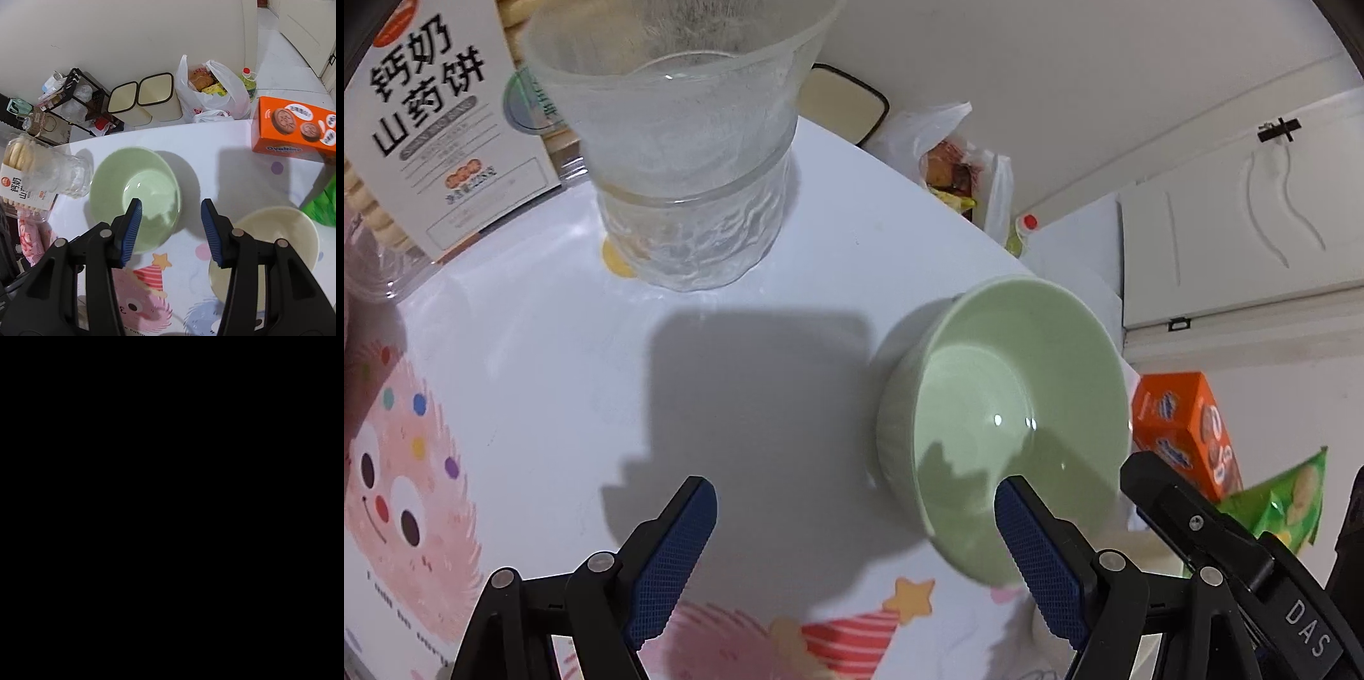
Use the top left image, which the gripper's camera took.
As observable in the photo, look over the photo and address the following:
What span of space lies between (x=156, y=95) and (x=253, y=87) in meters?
0.547

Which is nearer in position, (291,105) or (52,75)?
(291,105)

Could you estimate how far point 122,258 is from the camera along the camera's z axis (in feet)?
0.218

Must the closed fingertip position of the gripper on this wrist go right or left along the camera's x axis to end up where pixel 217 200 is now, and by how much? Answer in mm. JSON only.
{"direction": "right", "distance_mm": 57}

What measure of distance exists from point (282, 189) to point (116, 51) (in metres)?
0.855

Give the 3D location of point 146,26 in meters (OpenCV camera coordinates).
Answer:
(-0.097, -0.598, 0.472)

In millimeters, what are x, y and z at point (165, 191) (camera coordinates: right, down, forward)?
(-3, 31, 207)

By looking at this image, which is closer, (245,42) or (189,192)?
(189,192)

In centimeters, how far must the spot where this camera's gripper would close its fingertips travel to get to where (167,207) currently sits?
7.5

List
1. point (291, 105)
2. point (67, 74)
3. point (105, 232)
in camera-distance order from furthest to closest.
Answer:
point (67, 74) > point (291, 105) > point (105, 232)

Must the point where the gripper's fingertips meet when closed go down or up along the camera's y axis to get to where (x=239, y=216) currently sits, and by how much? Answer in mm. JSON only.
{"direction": "down", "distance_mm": 26}

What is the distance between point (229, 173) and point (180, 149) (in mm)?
71

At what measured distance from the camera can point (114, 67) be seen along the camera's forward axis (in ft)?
2.388

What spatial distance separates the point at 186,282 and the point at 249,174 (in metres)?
0.166

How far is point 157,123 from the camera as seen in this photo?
1029 mm

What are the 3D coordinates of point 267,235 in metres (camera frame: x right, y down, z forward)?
(0.112, 0.079, 0.144)

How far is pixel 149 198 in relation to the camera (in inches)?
8.42

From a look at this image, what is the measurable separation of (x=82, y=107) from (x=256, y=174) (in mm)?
906

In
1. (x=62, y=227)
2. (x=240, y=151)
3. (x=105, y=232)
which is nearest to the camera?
(x=105, y=232)

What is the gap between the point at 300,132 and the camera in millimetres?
109

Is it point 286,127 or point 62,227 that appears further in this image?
point 62,227

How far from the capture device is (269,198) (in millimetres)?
159

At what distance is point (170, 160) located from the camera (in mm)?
212

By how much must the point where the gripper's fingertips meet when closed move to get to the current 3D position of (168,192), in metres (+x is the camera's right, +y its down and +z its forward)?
(-0.003, 0.000, 0.075)

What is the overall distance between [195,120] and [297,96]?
0.811 metres

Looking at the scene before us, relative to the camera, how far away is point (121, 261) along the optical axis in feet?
0.212

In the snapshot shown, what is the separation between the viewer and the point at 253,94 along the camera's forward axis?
30.46 inches
